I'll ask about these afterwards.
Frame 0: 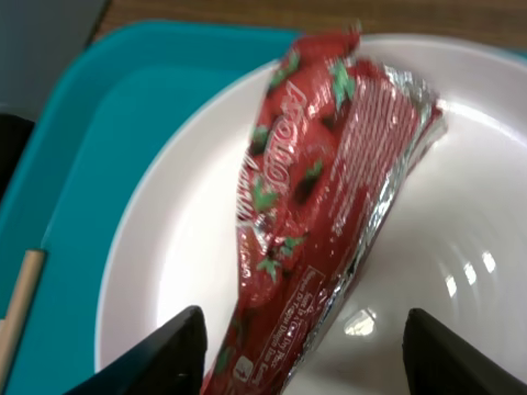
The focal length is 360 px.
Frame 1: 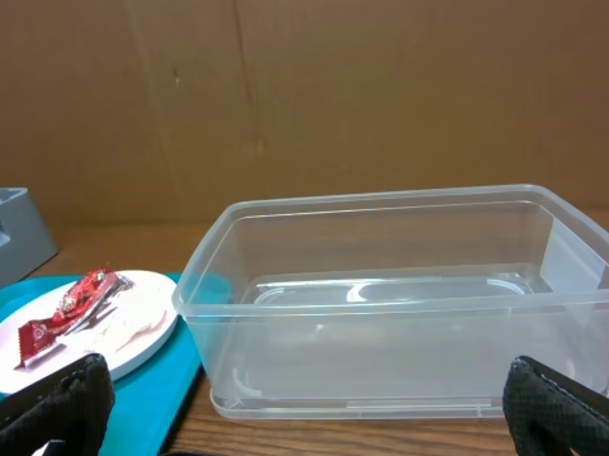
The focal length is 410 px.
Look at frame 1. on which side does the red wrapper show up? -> left
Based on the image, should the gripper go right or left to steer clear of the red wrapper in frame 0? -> left
